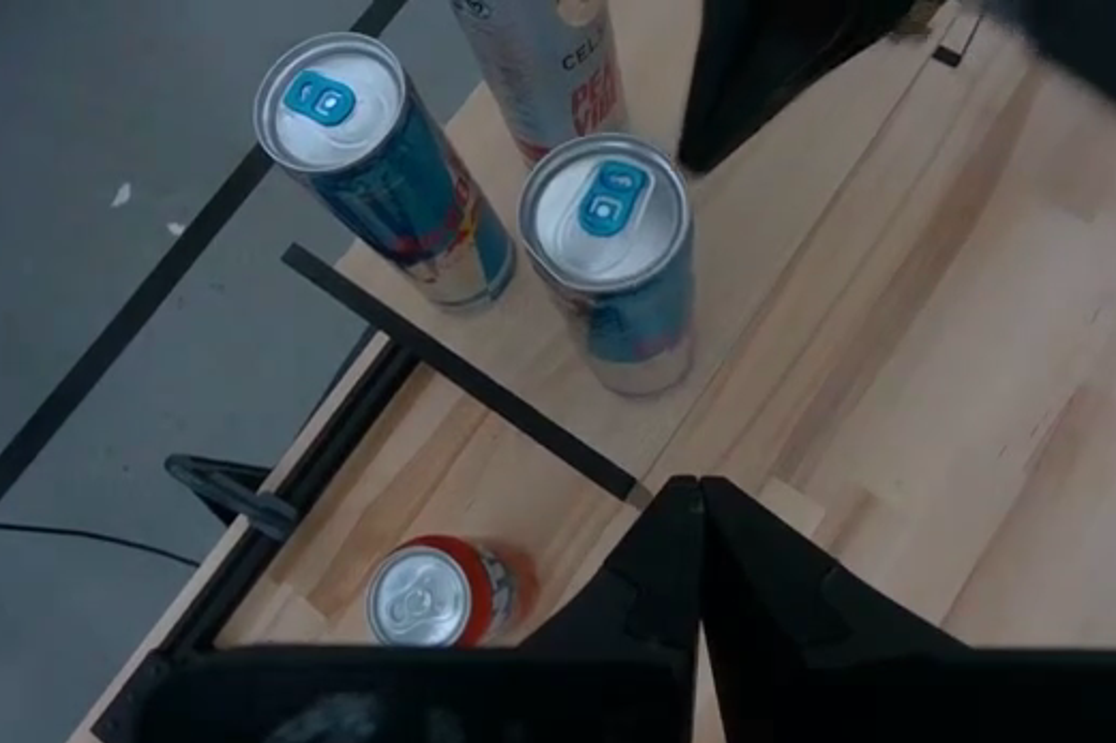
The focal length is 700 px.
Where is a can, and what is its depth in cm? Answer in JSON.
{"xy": [348, 131], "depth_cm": 22.2}
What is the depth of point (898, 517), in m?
0.443
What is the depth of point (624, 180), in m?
0.208
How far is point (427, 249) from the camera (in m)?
0.277
